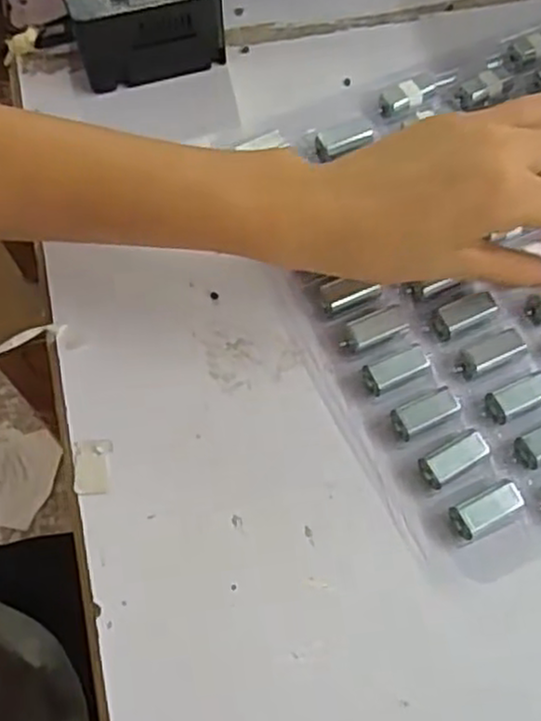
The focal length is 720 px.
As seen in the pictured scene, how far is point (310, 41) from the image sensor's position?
0.433 m

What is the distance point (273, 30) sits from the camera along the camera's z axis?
437 millimetres

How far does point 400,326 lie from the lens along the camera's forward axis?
1.076ft

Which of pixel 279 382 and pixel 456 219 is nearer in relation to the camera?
pixel 456 219

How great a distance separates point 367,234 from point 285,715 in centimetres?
18.9

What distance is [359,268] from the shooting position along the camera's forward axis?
0.976 feet

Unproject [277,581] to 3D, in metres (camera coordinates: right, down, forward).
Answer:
(0.003, 0.091, 0.286)

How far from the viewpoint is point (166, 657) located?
0.274 metres

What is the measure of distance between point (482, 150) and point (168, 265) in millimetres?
158

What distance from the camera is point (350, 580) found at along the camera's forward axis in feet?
0.935

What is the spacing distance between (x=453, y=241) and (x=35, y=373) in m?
0.560

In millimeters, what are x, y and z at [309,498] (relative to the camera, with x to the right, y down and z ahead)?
(17, 60, 302)

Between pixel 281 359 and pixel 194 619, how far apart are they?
0.121 metres

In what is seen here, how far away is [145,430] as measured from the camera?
0.318 meters

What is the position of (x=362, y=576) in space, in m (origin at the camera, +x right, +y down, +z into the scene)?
(0.038, 0.089, 0.285)

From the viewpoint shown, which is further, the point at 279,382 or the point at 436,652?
the point at 279,382

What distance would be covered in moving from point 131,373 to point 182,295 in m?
0.047

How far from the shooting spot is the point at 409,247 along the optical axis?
0.950ft

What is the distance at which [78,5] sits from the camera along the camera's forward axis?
38.0 centimetres

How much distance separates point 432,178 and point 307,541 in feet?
0.499
